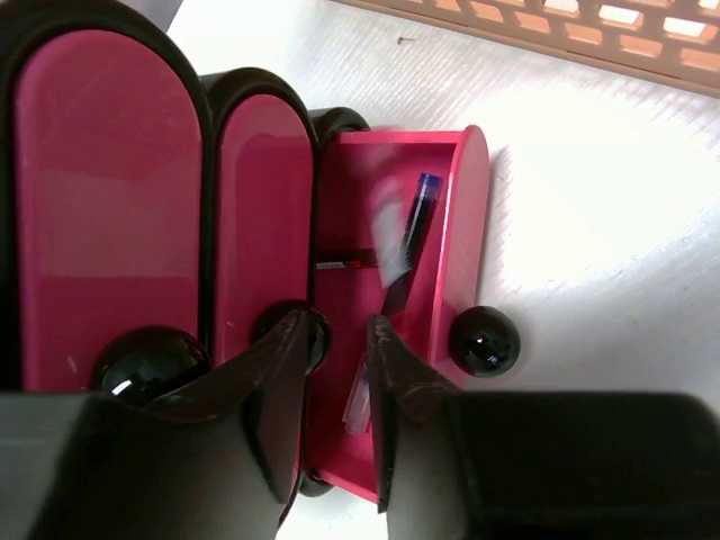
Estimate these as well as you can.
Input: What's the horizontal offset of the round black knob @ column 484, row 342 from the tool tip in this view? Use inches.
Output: Something like 2.3in to the right.
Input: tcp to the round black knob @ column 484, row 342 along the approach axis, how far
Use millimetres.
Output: I'd say 10mm.
